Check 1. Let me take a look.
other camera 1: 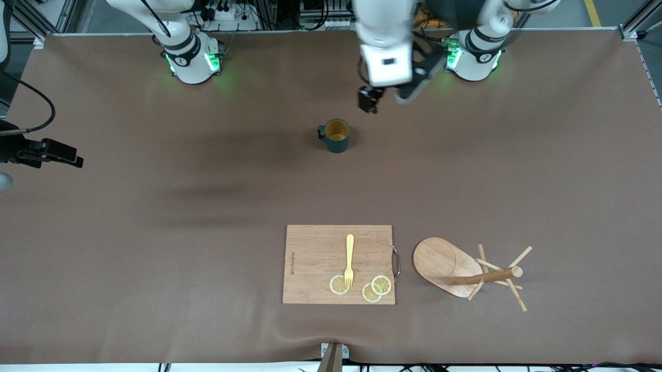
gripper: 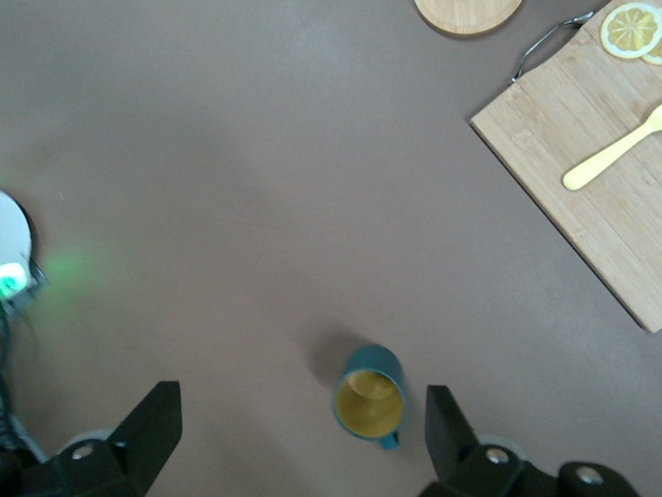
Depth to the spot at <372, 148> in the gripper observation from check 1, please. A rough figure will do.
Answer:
roughly 21 inches
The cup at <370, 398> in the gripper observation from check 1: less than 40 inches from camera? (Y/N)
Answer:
Y
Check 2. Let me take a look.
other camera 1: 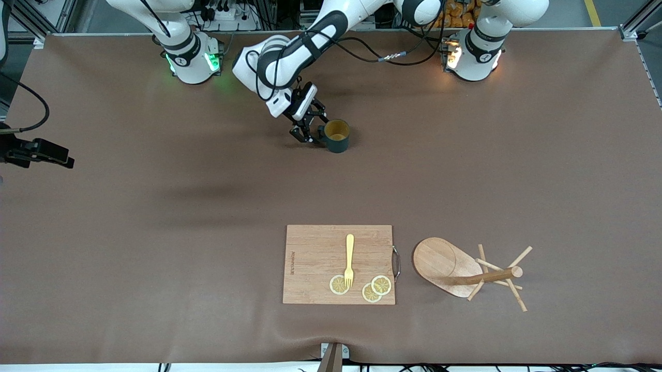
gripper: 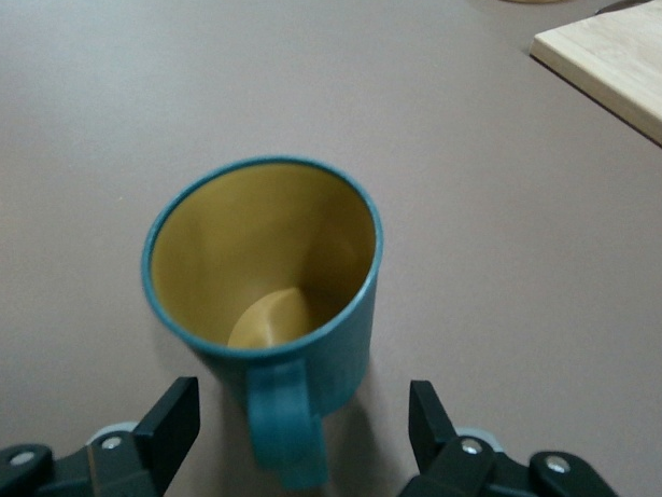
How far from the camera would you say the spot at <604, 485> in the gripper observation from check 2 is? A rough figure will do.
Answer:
roughly 4 inches
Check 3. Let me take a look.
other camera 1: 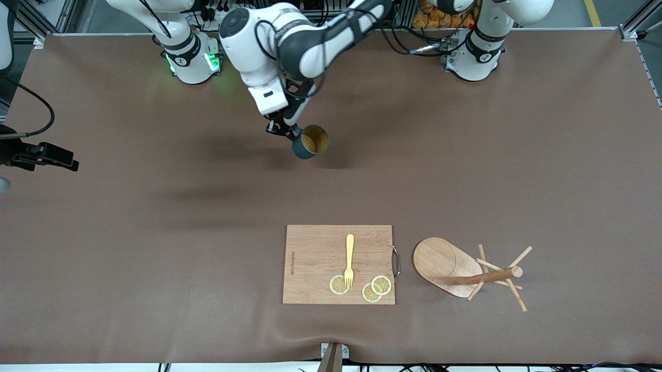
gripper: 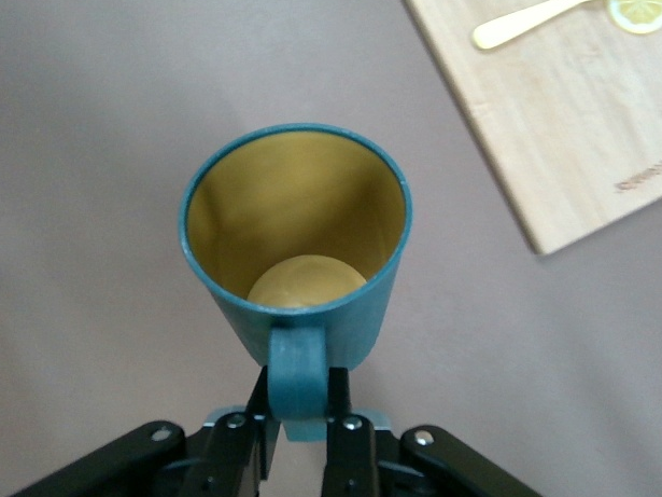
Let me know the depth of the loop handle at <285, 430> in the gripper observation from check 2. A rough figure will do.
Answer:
roughly 5 inches
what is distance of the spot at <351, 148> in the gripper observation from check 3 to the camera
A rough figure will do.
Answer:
roughly 6 inches
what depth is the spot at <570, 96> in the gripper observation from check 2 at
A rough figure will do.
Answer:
roughly 13 inches
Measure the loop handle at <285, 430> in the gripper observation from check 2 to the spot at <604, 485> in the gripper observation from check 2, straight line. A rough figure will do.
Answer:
roughly 3 inches
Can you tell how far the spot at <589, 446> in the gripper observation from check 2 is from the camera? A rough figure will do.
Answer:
roughly 7 inches
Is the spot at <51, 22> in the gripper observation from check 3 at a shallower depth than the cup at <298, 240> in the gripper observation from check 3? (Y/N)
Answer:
N
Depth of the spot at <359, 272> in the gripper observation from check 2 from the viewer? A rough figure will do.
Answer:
roughly 8 inches
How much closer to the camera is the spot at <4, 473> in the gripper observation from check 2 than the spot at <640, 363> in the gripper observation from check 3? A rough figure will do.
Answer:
11 inches
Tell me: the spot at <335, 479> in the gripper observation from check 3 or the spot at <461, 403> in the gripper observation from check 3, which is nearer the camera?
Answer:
the spot at <335, 479> in the gripper observation from check 3
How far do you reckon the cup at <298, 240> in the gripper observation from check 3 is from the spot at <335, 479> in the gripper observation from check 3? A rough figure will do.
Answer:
roughly 5 inches
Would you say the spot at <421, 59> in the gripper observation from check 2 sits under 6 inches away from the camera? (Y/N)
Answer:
N
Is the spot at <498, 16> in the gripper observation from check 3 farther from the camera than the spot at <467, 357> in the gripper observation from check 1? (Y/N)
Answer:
N
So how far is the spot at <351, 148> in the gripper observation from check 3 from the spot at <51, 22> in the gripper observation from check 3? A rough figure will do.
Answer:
roughly 16 inches
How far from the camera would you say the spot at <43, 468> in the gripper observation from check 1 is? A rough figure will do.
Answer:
roughly 4 inches
